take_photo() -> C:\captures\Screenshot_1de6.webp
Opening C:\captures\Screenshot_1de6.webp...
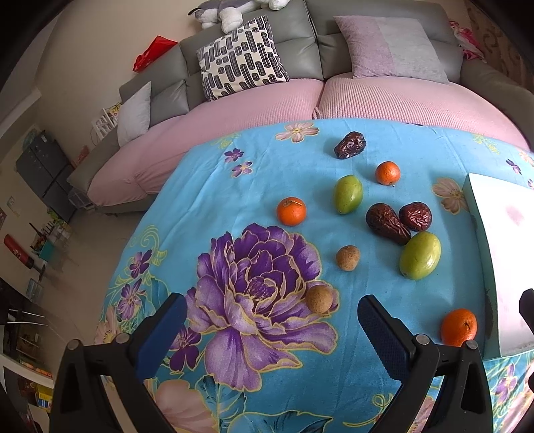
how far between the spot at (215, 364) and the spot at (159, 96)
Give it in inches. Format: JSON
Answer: {"result_in": 57.8}
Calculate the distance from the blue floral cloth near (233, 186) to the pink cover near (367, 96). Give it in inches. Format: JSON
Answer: {"result_in": 17.4}
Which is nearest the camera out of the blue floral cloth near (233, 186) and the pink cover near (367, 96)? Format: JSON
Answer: {"result": "blue floral cloth"}
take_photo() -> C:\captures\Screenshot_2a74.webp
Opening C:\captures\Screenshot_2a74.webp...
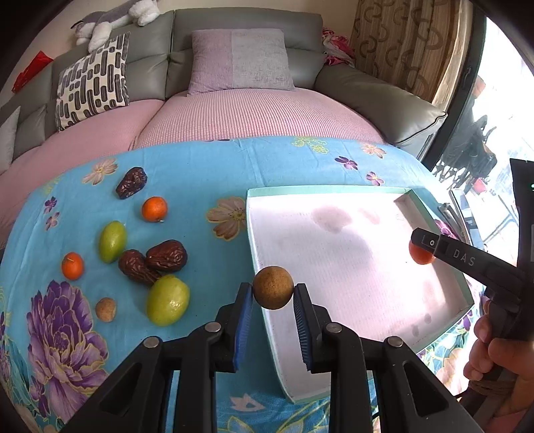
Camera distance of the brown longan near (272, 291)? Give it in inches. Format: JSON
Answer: {"result_in": 4.5}
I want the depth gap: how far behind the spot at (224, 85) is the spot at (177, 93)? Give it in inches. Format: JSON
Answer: {"result_in": 4.2}
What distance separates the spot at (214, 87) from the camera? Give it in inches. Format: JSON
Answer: {"result_in": 22.5}
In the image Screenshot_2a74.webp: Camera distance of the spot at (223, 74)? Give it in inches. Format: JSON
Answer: {"result_in": 21.6}
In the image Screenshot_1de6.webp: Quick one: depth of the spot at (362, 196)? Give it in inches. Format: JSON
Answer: {"result_in": 8.9}
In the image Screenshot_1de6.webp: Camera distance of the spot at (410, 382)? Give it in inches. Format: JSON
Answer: {"result_in": 1.6}
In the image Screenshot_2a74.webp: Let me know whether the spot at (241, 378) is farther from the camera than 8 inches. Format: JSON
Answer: {"result": false}
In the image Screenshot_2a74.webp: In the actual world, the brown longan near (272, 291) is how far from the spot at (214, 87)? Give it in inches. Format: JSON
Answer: {"result_in": 29.5}
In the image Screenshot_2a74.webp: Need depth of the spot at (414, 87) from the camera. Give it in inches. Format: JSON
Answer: {"result_in": 21.6}
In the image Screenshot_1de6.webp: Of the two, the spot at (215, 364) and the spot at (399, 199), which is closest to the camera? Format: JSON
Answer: {"result": "spot at (215, 364)"}
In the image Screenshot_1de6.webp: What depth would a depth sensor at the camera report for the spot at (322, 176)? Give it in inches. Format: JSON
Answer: {"result_in": 11.2}
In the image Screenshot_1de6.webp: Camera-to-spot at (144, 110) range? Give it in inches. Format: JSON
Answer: {"result_in": 38.0}
